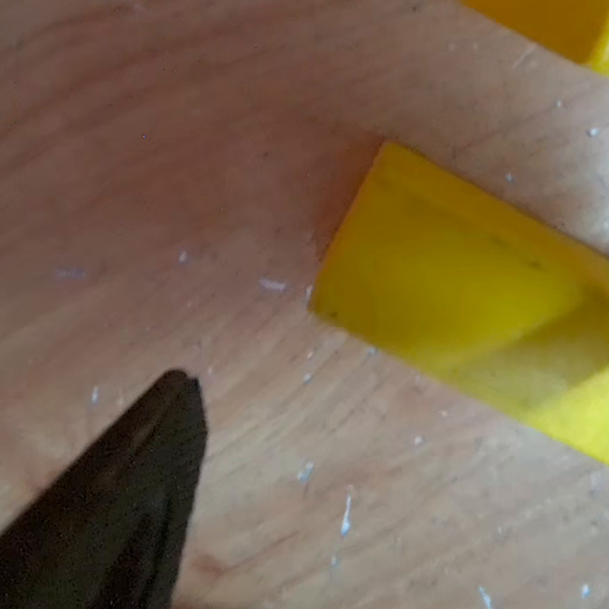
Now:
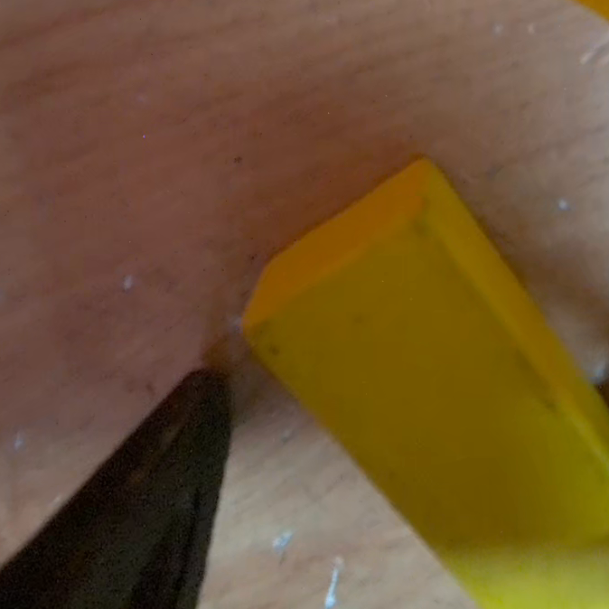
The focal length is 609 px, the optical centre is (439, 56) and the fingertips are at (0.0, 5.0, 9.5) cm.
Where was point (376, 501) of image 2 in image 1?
[379, 432]
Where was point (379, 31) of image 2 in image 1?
[366, 53]
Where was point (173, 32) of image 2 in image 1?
[216, 61]
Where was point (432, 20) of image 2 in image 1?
[403, 43]
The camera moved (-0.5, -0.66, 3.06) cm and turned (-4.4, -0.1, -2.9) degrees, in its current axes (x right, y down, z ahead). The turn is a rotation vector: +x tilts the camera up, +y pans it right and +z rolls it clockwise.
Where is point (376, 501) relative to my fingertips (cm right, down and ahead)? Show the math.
In image 1: (379, 432)
Lens distortion: small
Without the rotation = (379, 432) rotated by (4.4, 0.1, 2.9) degrees = (366, 367)
Disparity in y = 367 - 501 = -134 px
Pixels from centre = 367 - 56 = 311 px
Depth = (focal length * move down - pixels from centre * move ahead) / disparity = (609 * (-0.66) - 311 * 3.06) / (-134) = (-401.94 - 951.66) / (-134) = -1353.6 / (-134) = 10.1 cm
Right of the camera: about -1.1 cm
Down from the camera: about 6.9 cm
From the fingertips = (right, down, depth) - fingertips = (-1.1, 6.9, 10.1) - (0.0, 5.0, 9.5) = (-1.1, 1.9, 0.6) cm
Between the fingers? no
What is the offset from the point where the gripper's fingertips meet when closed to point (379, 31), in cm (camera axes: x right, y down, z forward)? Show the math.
In image 1: (366, 53)
Lens distortion: small
Without the rotation = (366, 53) rotated by (4.4, 0.1, 2.9) degrees = (368, 2)
Disparity in y = 2 - 31 = -29 px
Pixels from centre = 2 - 56 = -54 px
Depth = (focal length * move down - pixels from centre * move ahead) / disparity = (609 * (-0.66) - (-54) * 3.06) / (-29) = (-401.94 - (-165.24)) / (-29) = -236.7 / (-29) = 8.2 cm
Right of the camera = (x - centre x) * depth / focal length = (379 - 439) * 8.2 / 609 = -0.8 cm
Down from the camera = (y - centre y) * depth / focal length = (31 - 56) * 8.2 / 609 = -0.3 cm
From the fingertips = (right, down, depth) - fingertips = (-0.8, -0.3, 8.2) - (0.0, 5.0, 9.5) = (-0.8, -5.3, -1.3) cm
Between the fingers? no
